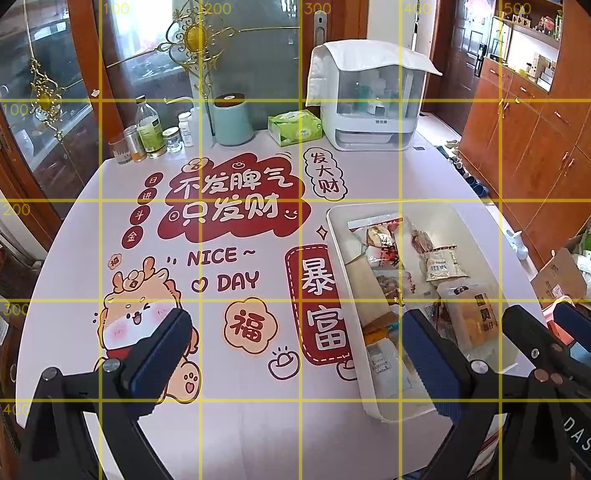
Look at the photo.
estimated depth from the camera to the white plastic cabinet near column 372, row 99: 52 cm.
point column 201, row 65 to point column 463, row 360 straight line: 77 cm.
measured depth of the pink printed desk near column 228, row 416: 26 cm.
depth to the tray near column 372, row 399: 22 cm.
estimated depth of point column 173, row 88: 58 cm.
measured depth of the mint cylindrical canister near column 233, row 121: 60 cm.
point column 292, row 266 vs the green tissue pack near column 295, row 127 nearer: Point column 292, row 266.
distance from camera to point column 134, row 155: 62 cm.
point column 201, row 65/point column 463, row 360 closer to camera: Point column 463, row 360.
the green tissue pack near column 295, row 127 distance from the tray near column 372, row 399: 60 cm.
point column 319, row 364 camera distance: 31 cm.
